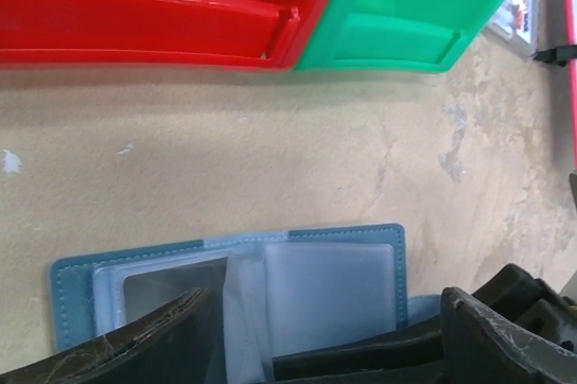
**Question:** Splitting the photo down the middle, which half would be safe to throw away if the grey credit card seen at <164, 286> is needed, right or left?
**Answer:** Right

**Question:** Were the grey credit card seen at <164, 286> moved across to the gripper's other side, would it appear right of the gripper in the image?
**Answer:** Yes

